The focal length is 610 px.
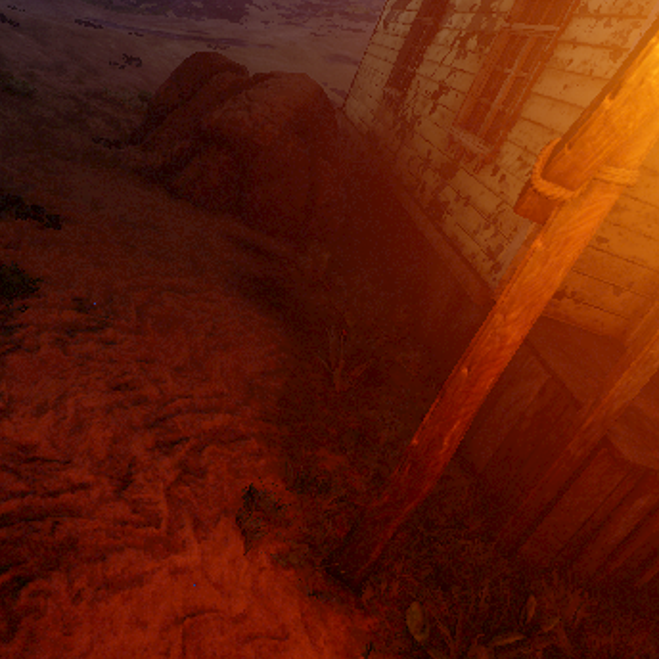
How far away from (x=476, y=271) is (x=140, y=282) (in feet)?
9.62

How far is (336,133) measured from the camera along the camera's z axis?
8611mm

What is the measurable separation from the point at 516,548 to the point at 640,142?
8.53ft

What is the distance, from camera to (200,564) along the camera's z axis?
9.51ft

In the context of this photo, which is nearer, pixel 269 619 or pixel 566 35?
pixel 269 619

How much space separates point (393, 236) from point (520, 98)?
8.97 ft

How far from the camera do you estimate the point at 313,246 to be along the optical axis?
7.04m

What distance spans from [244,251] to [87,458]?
13.5 feet

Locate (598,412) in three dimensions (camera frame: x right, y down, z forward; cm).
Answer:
(140, 45, 356)

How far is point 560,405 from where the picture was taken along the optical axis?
4072 millimetres

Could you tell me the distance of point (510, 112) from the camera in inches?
244

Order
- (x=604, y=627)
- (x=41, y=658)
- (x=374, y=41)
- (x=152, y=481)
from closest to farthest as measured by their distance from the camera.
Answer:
1. (x=41, y=658)
2. (x=152, y=481)
3. (x=604, y=627)
4. (x=374, y=41)

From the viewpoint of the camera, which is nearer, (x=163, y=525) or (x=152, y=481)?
(x=163, y=525)

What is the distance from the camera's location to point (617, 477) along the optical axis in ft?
12.3

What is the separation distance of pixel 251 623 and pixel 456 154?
5468 mm

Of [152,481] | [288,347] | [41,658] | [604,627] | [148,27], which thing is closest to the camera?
[41,658]

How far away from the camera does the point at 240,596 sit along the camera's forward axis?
2.84 m

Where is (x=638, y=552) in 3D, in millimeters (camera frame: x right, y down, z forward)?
(1802, 1340, 4021)

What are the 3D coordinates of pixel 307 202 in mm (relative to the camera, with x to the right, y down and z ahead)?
(-333, -1621, 7888)

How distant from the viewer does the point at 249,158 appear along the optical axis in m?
7.56

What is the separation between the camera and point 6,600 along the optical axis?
2300mm

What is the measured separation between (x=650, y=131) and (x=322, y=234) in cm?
600

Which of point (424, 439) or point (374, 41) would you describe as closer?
point (424, 439)
